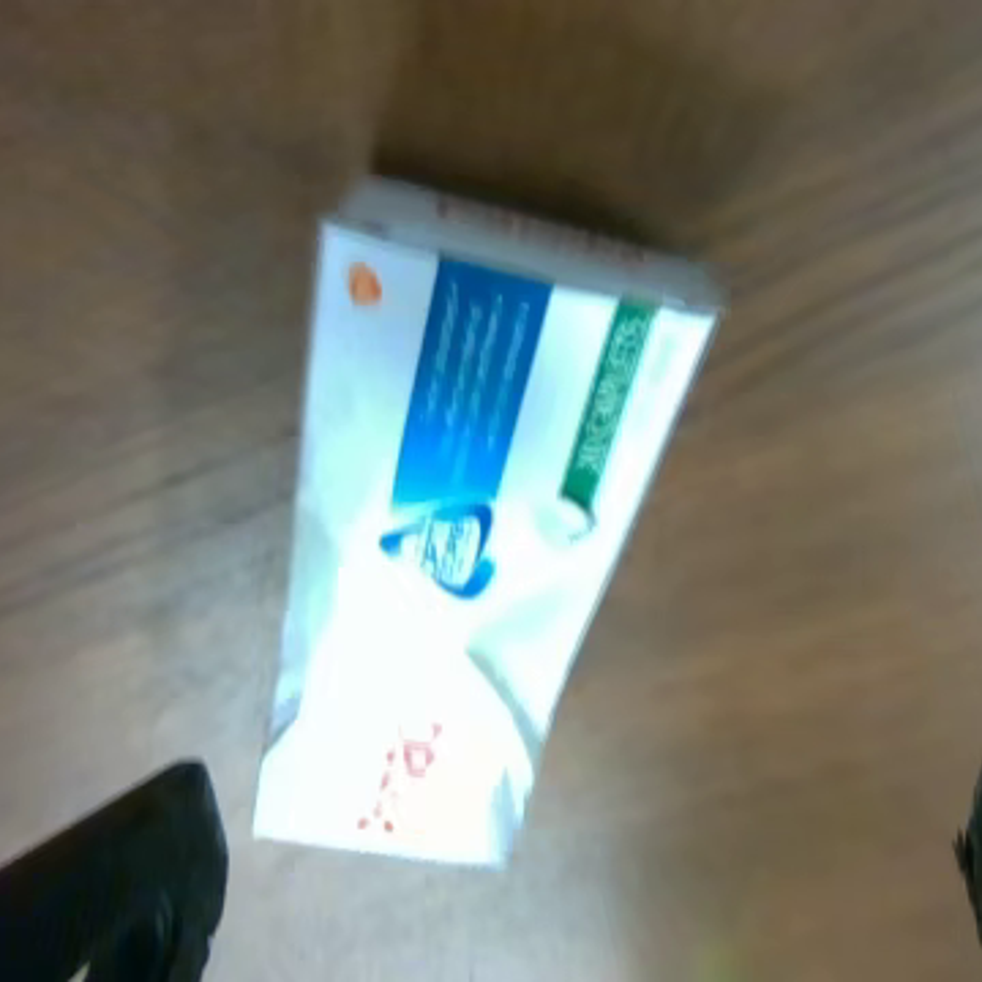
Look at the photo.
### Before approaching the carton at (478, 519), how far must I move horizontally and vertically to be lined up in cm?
Left: 1.7 centimeters and up: 1.2 centimeters

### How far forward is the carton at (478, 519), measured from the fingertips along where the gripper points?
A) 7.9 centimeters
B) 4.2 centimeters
B

